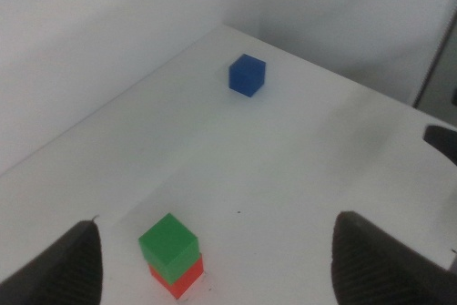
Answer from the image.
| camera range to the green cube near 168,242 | 0.476 m. |
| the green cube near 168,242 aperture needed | 0.066 m. |
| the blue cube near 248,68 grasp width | 0.071 m. |
